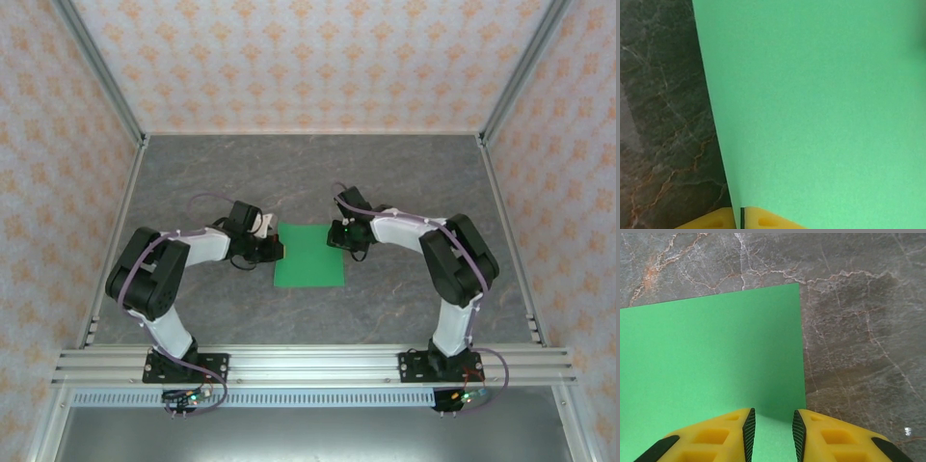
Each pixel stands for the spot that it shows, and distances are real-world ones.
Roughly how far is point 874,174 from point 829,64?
6.4 centimetres

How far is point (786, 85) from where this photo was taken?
10.5 cm

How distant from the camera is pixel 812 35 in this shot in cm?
11.1

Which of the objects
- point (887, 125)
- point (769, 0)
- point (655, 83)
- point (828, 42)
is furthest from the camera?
point (887, 125)

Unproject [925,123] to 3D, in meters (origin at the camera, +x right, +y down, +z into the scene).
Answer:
(0.086, 0.005, 0.181)

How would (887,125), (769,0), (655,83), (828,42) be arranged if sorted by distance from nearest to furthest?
(655,83)
(769,0)
(828,42)
(887,125)

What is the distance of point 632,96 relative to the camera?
0.232 feet

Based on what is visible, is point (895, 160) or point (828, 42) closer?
point (828, 42)

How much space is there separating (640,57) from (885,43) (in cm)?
11.2

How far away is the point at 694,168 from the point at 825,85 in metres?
0.061

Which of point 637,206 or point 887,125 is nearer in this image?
point 637,206

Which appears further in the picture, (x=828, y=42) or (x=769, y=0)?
(x=828, y=42)

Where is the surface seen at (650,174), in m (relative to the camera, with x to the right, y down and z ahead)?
(-0.033, 0.016, 0.076)

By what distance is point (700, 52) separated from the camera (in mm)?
82

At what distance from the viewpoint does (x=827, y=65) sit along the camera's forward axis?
0.118 metres

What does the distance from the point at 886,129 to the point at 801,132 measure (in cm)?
6.1

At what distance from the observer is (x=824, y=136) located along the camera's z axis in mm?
122

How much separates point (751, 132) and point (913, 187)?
0.127m

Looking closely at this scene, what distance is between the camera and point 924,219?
0.198 metres

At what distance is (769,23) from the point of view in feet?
0.319

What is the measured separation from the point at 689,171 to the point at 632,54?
36 millimetres

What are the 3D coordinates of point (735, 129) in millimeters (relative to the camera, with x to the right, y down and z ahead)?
(-12, 5, 93)

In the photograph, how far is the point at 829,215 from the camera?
131 mm
